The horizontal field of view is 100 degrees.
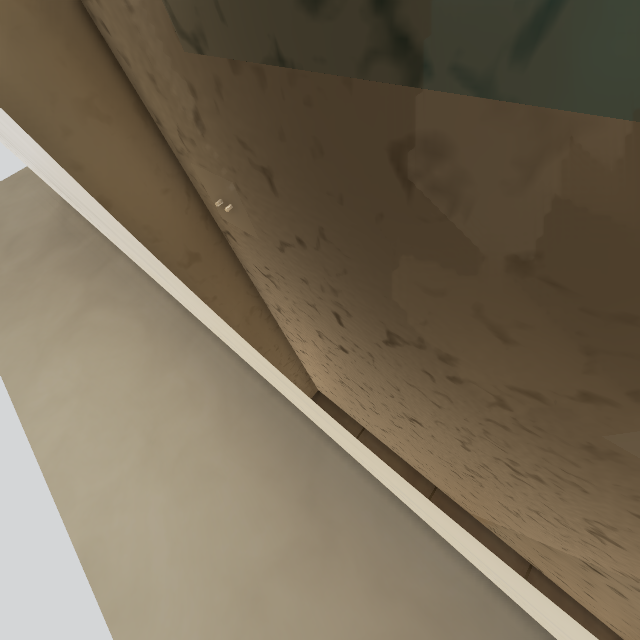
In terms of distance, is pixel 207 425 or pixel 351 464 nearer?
pixel 351 464

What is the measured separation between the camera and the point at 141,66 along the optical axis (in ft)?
0.73

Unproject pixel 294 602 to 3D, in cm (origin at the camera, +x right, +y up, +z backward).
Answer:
(-8.6, -95.1, -89.6)

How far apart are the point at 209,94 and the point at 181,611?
4.753 ft

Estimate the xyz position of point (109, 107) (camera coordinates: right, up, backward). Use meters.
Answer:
(-0.200, 0.202, -0.253)

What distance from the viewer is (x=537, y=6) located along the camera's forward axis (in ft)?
0.24

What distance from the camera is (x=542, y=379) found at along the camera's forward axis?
0.18 metres

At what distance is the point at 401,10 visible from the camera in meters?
0.09

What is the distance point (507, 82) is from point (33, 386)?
7.303 ft

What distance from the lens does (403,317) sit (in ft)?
0.80

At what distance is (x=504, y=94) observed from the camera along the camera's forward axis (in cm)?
9.1

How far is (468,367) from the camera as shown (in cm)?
23.4

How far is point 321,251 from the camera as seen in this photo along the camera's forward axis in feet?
0.83

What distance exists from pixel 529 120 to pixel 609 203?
1.60 inches

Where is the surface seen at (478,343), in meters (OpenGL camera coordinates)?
(0.119, -0.018, -0.200)

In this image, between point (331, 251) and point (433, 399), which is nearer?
point (331, 251)

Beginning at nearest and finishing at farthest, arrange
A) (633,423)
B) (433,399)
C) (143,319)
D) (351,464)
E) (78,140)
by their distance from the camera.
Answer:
1. (633,423)
2. (78,140)
3. (433,399)
4. (351,464)
5. (143,319)

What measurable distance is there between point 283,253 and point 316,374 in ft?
2.09

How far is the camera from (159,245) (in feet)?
1.16

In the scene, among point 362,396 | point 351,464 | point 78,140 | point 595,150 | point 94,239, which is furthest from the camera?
point 94,239

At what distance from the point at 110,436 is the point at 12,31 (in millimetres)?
1544

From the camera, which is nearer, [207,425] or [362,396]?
[362,396]

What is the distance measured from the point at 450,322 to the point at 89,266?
8.228ft
